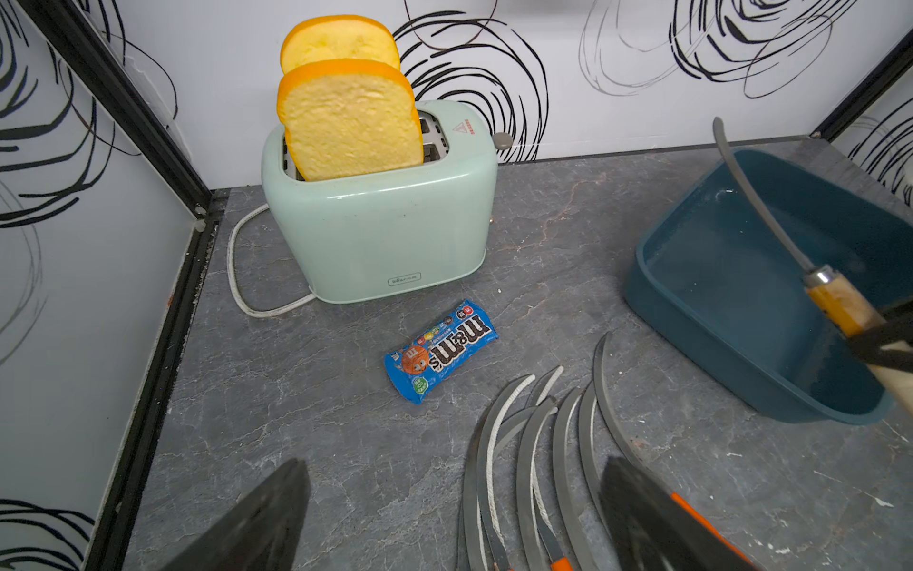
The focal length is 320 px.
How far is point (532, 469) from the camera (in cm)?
30.8
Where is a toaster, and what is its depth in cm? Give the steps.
Pixel: (388, 232)
Opposite edges: (276, 220), (495, 183)
Span in pixels = √((495 - 276)² + (220 - 183)²) = 222 px
Real span ≈ 20.5 cm
Depth = focal length · real span / span in pixels = 320 · 20.5 / 222 = 29.5 cm
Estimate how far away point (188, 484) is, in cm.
29.5
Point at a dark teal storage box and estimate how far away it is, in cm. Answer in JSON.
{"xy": [714, 290], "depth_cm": 42.2}
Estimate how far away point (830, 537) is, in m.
0.292
